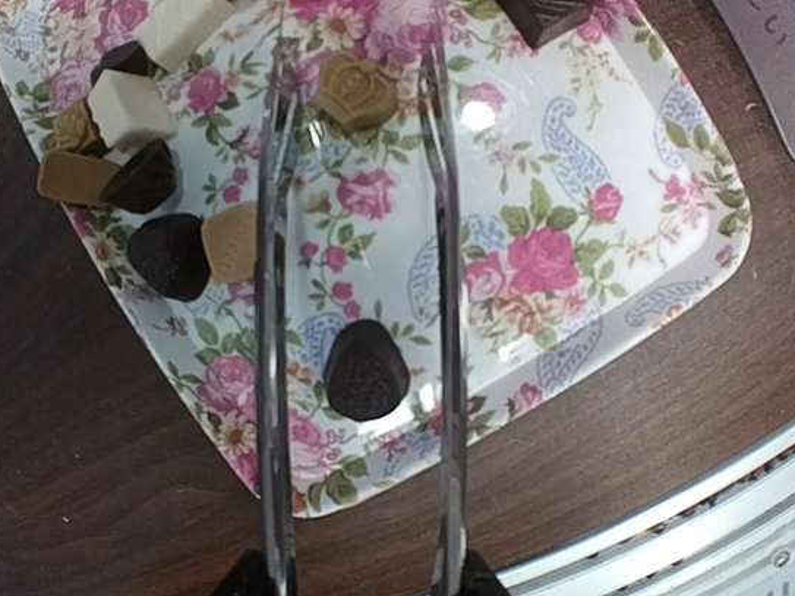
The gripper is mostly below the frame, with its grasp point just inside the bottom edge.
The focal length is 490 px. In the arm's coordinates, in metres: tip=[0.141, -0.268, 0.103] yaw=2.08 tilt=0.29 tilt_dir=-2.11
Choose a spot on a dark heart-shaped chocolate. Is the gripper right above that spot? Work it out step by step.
Dark heart-shaped chocolate: at (366, 374)
Going straight down, the gripper lands at: (396, 418)
Offset right in the image ~ -0.008 m
Offset up in the image ~ 0.022 m
Image right, in the arm's axes = (cos(yaw), sin(yaw)) = (cos(2.08), sin(2.08)) = (-0.487, 0.873)
Image up, in the arm's axes = (-sin(yaw), cos(yaw)) = (-0.873, -0.487)
Move = offset right * image right + offset up * image up = -0.008 * (-0.487, 0.873) + 0.022 * (-0.873, -0.487) = (-0.015, -0.018) m
New position = tip + move = (0.141, -0.268) + (-0.015, -0.018) = (0.126, -0.286) m
Distance to move = sqrt((-0.015)**2 + (-0.018)**2) = 0.023 m
Lined up (within 0.02 m)? 0.023 >= 0.02, so no
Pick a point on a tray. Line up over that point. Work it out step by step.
Tray: at (608, 217)
Going straight down, the gripper lands at: (396, 418)
Offset right in the image ~ 0.074 m
Offset up in the image ~ 0.075 m
Image right, in the arm's axes = (cos(yaw), sin(yaw)) = (cos(2.08), sin(2.08)) = (-0.487, 0.873)
Image up, in the arm's axes = (-sin(yaw), cos(yaw)) = (-0.873, -0.487)
Move = offset right * image right + offset up * image up = 0.074 * (-0.487, 0.873) + 0.075 * (-0.873, -0.487) = (-0.102, 0.028) m
New position = tip + move = (0.141, -0.268) + (-0.102, 0.028) = (0.039, -0.240) m
Distance to move = sqrt((-0.102)**2 + 0.028**2) = 0.106 m
Lined up before moving (within 0.02 m)? 0.106 >= 0.02, so no
